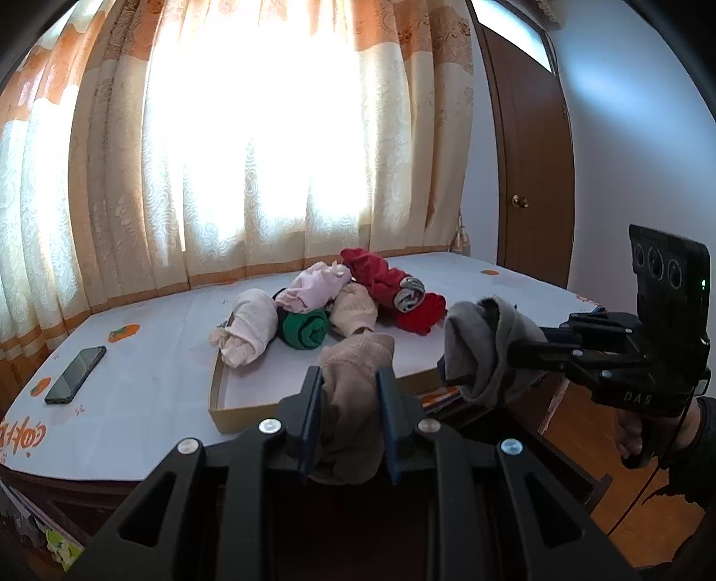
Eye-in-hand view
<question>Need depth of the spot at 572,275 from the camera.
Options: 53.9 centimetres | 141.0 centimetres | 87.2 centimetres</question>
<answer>141.0 centimetres</answer>
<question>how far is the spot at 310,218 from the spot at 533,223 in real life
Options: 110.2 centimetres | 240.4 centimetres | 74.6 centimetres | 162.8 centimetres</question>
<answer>110.2 centimetres</answer>
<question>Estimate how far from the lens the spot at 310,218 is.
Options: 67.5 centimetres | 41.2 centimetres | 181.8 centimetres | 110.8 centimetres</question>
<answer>67.5 centimetres</answer>
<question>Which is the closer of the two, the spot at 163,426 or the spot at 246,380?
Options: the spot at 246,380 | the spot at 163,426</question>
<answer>the spot at 163,426</answer>
